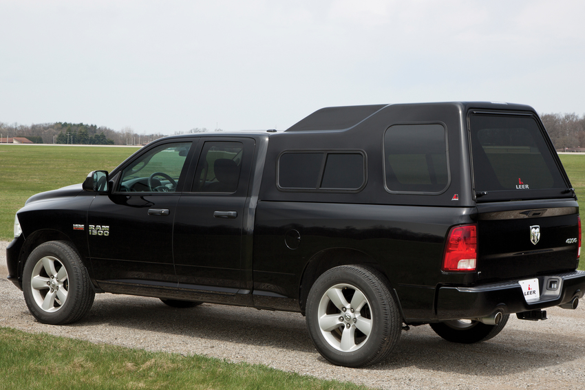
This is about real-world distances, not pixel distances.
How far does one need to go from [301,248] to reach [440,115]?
1.64 meters

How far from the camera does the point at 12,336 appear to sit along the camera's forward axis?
6.43 m

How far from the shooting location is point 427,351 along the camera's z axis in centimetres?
667

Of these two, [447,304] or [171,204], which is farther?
[171,204]

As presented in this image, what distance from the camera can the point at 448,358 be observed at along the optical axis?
6439mm

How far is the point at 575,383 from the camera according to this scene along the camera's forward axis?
5.52 meters

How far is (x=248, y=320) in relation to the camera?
8.00 metres

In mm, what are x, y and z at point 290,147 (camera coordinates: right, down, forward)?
(-22, -429, 6406)

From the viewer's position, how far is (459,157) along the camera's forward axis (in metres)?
5.42

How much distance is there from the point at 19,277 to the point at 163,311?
168 centimetres

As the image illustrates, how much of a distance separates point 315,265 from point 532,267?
70.8 inches

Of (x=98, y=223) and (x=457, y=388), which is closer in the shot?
(x=457, y=388)

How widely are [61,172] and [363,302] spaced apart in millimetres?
50392

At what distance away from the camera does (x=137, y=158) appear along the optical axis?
7.28 meters

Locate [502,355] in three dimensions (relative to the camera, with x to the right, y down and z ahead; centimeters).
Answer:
(192, 147, 653)

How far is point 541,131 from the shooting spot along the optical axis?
6.23 metres

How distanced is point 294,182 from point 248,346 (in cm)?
163

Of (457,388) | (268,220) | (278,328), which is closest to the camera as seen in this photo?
(457,388)

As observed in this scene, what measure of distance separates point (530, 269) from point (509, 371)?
2.89 ft

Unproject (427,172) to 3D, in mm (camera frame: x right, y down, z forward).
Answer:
(1063, -179, 5585)

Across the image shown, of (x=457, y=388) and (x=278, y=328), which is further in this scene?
(x=278, y=328)

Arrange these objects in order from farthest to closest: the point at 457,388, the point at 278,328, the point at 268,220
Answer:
the point at 278,328 > the point at 268,220 > the point at 457,388

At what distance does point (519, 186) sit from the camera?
5818 millimetres
